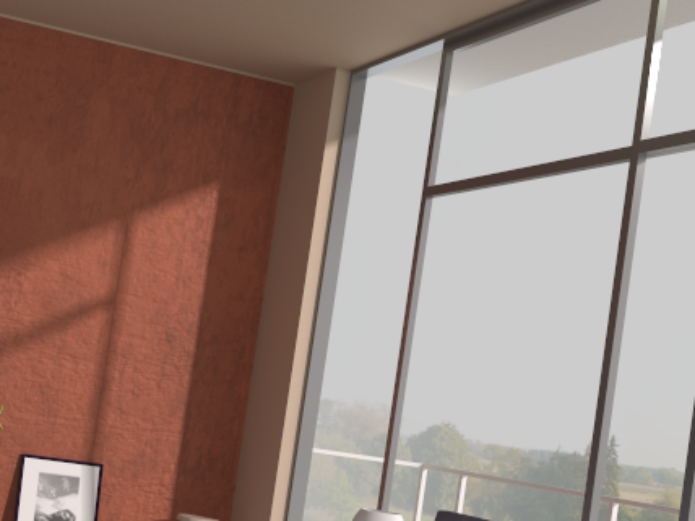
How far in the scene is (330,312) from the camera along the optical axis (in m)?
7.83

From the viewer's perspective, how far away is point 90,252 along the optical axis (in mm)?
7896

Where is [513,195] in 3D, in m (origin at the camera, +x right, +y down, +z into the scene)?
(2.81, -1.09, 24.90)

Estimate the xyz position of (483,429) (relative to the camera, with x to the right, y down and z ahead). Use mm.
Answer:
(2276, 2856, 24416)

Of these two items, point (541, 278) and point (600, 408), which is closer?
point (600, 408)

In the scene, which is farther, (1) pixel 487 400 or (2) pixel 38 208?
(1) pixel 487 400

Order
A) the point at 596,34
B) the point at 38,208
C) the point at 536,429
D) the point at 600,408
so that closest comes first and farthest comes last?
the point at 600,408 → the point at 596,34 → the point at 38,208 → the point at 536,429

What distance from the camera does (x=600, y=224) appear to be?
80.3 ft

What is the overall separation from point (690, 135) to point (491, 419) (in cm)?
1951

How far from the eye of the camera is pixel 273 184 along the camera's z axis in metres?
8.38

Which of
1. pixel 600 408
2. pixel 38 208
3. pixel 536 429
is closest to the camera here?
pixel 600 408

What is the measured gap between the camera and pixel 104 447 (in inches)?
310

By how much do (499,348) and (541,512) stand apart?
2.82 meters

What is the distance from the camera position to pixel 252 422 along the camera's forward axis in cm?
813

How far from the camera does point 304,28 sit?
727 cm

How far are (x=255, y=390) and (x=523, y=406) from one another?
16589mm

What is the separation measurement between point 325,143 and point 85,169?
1.33 m

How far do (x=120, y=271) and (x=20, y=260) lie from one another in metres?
0.57

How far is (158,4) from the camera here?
7.18m

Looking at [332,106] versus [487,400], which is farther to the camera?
[487,400]

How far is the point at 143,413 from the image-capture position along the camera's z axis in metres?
7.98

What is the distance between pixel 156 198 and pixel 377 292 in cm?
1723

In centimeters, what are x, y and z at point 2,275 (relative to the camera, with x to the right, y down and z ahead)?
(-187, 8, 768)
